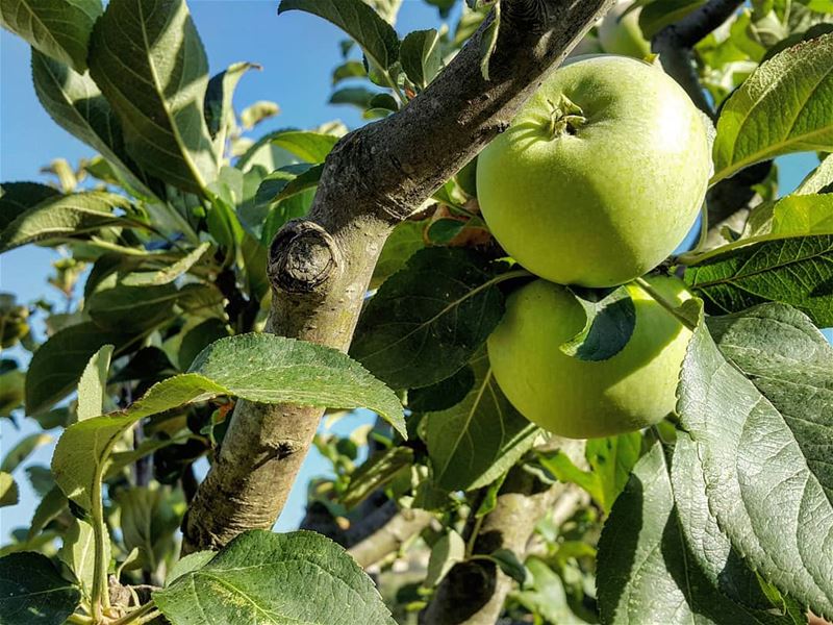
<question>How much distance separates the camera from the green apple @ (596, 172)? Measure in cm.</question>
<answer>42.2 cm</answer>
<question>Teleop here, how wide is the green apple @ (596, 172) so I can set the jaws? Measure in cm.</question>
<answer>8.0 cm</answer>
<question>Depth estimate for the branch knot @ (302, 257), please. Measure in cm.</question>
<answer>38.6 cm</answer>
<question>How much jaw opening does the branch knot @ (302, 257) require? Measure in cm.</question>
<answer>2.3 cm</answer>
<question>Can you tell how far the green leaf @ (221, 378) is from the camera? Measure in cm.</question>
<answer>35.1 cm</answer>
